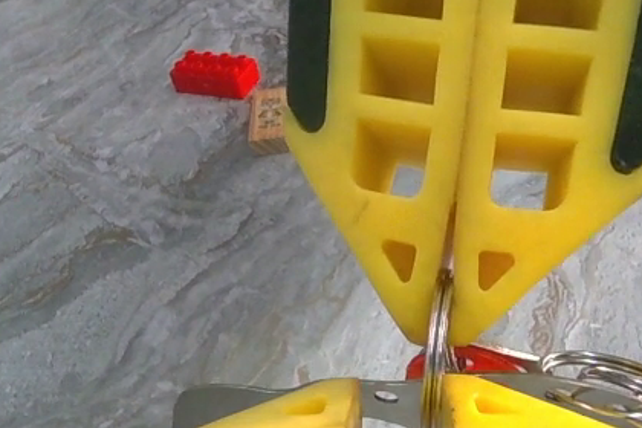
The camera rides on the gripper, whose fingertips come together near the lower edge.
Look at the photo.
- Is the red block seen at column 205, row 72 positioned to the left or right of the gripper in this frame?
- left
- Project the fingertip-to-red block seen at column 205, row 72 vector onto the approach axis: how long is it? [meters]
- 0.394 m
